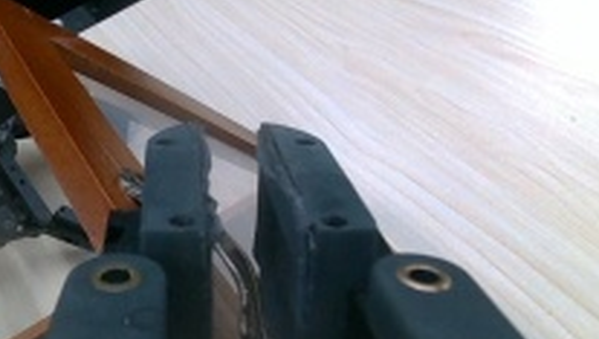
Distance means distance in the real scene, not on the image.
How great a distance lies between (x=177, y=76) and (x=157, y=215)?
41.2 centimetres

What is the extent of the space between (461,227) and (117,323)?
0.33 metres

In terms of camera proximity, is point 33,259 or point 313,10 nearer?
point 33,259

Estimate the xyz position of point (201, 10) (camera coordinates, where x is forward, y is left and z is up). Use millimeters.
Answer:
(535, 86, 138)

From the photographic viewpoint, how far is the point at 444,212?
37.7 centimetres

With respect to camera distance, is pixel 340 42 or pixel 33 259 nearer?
pixel 33 259

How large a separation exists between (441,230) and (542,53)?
0.16m

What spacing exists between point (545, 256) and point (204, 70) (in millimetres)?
263

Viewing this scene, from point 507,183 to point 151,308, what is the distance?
1.137 ft

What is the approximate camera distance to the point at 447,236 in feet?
1.20

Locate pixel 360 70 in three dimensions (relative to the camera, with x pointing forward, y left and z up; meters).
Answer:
(0.461, -0.041, 0.070)

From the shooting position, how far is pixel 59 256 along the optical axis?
376mm

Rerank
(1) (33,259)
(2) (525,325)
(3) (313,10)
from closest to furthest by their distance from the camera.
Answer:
(2) (525,325) → (1) (33,259) → (3) (313,10)

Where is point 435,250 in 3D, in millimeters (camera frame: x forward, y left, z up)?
(360, -70, -43)

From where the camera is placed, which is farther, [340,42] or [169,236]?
[340,42]

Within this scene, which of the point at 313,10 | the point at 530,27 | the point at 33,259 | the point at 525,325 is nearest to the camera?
the point at 525,325

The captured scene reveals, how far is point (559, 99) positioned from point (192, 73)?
0.816 feet

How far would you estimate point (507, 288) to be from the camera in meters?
0.34

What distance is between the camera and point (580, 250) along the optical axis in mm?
355

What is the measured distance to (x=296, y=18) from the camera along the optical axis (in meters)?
0.51

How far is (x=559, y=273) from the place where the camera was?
34.7 cm

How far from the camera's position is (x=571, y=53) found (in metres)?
0.45

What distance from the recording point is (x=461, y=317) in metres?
0.07
